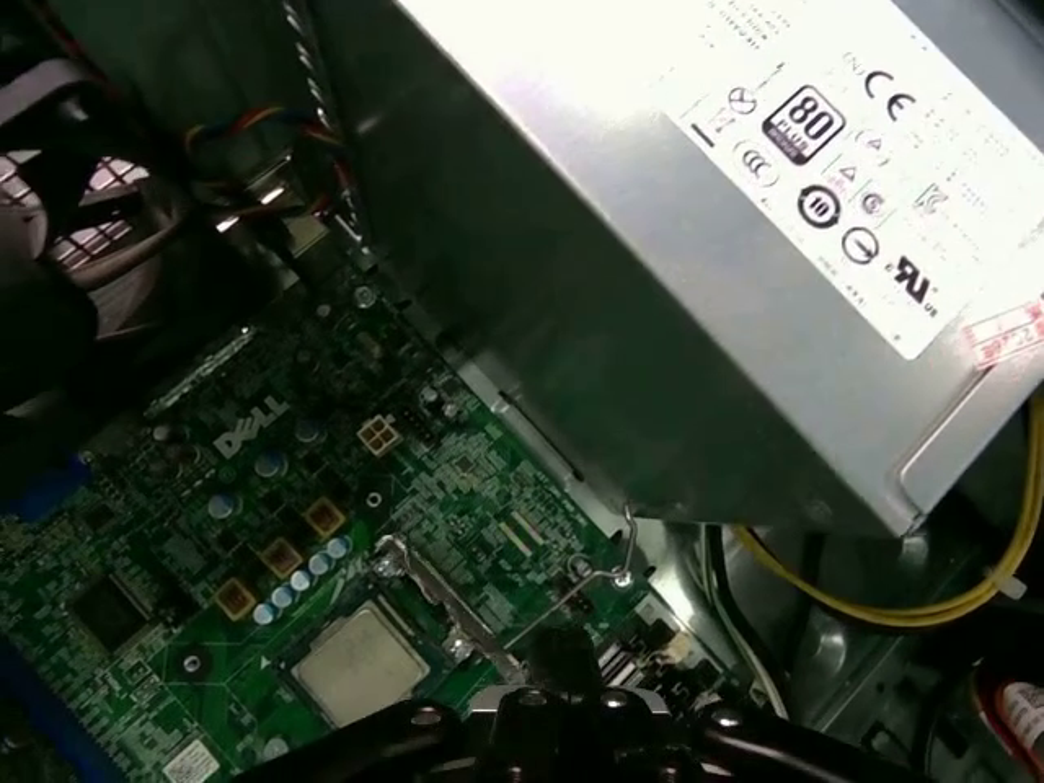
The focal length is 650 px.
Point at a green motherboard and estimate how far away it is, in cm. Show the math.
Pixel: (317, 539)
Endpoints: (97, 739), (485, 405)
Apparent size = sqrt((485 - 97)**2 + (739 - 405)**2) = 512 px
Real size ~ 15.7 cm
Distance = focal length * real size / apparent size = 650 * 15.7 / 512 = 19.9 cm
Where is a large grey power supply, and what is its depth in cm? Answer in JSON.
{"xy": [726, 235], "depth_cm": 9.1}
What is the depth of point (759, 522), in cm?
12.4
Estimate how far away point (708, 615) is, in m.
0.227
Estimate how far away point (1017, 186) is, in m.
0.098
